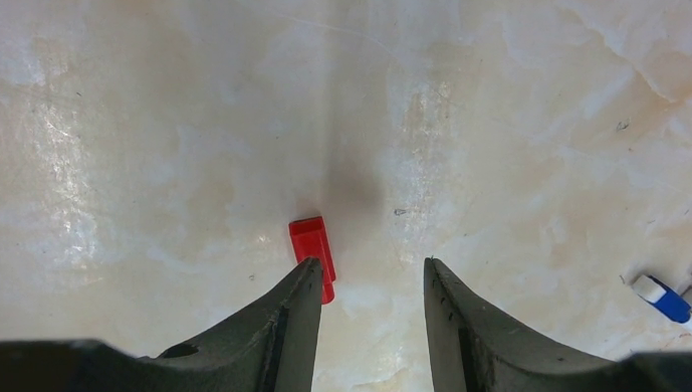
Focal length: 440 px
Which is farther from the spot the photo was taken from, the spot at (536, 347) or the spot at (340, 309)? -> the spot at (340, 309)
Given the spot at (691, 329) and the spot at (524, 158), return the one closer to the camera. -> the spot at (524, 158)
The spot at (524, 158) to the spot at (86, 309), how far? -> 18.1 cm
Estimate the camera's range to the spot at (320, 240). -> 16.4 cm
Where along the depth axis is the spot at (86, 309), counting from the camera? -> 16.8 cm
Tell me the distance between the camera and the spot at (503, 76). -> 15.9 cm
Length of the straight line joining the spot at (340, 309) and the spot at (320, 240)? -> 4.0 cm
